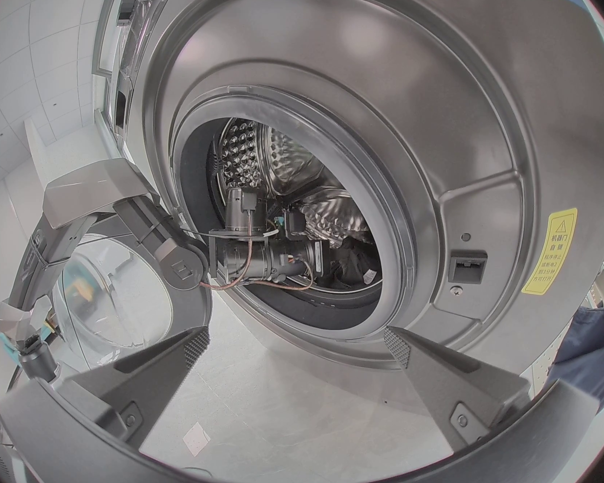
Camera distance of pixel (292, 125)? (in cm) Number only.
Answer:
9
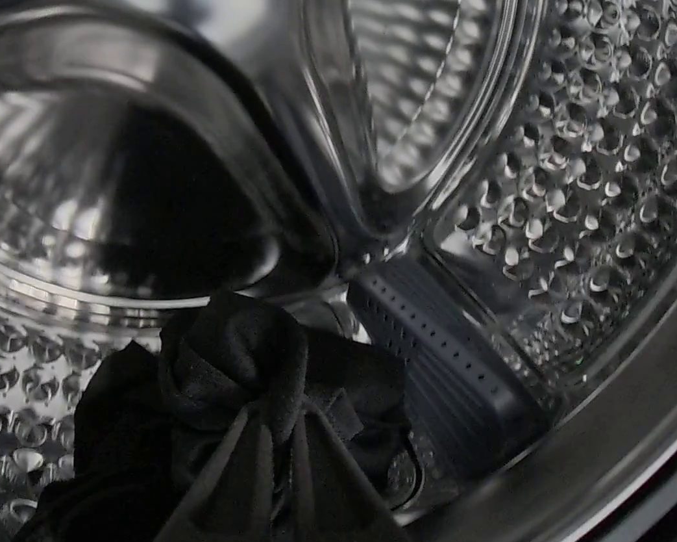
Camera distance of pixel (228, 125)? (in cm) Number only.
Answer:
16
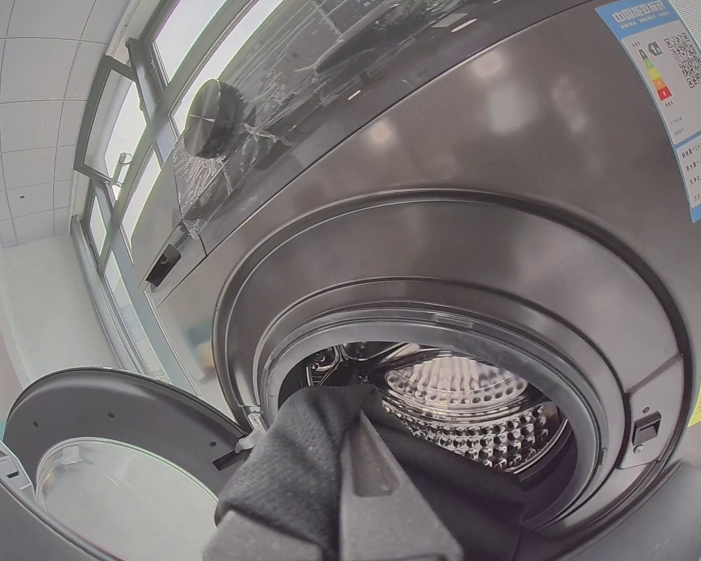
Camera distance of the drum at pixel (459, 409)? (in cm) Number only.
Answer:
47
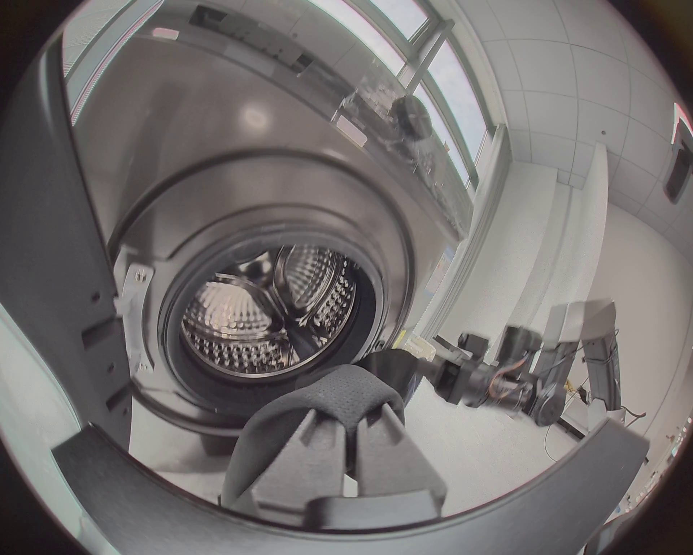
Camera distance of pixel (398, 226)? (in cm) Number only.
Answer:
25
